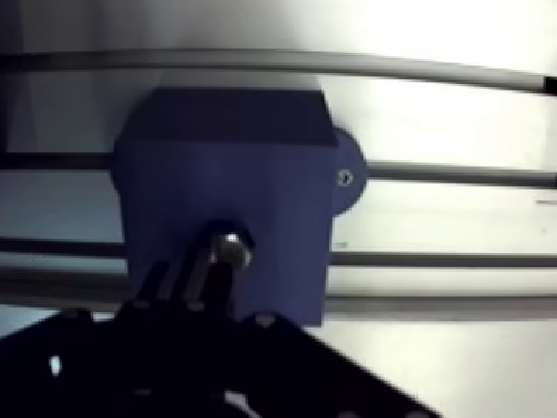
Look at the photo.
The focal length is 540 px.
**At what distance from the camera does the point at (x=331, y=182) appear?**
Roughly 179 millimetres

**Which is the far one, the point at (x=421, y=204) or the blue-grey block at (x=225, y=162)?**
The point at (x=421, y=204)

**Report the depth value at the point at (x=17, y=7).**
Roughly 213 millimetres

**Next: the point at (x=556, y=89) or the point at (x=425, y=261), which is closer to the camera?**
The point at (x=556, y=89)

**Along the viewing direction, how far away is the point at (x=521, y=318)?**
Roughly 281 millimetres

